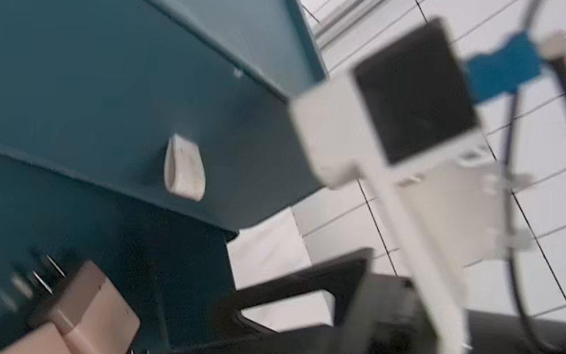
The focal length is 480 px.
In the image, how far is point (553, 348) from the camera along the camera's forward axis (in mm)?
176

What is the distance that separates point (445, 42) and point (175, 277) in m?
0.187

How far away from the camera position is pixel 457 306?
0.152 m

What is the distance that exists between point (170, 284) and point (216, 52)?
155 mm

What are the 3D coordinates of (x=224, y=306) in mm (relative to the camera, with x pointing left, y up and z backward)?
(28, -58, -231)

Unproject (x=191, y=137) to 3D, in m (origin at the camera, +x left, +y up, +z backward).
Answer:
(0.037, 0.014, -0.198)

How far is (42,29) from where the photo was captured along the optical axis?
0.134 m

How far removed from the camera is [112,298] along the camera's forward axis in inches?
8.87

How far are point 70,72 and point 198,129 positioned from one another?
0.059 metres

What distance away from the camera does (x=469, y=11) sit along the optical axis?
82.9 centimetres

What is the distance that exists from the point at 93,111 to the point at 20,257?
93 mm

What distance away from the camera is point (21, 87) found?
143 millimetres

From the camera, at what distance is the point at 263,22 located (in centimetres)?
21.8

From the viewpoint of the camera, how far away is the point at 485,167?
159 millimetres

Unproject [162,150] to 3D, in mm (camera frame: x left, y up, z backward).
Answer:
(49, 10, -196)

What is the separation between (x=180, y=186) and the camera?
188 millimetres
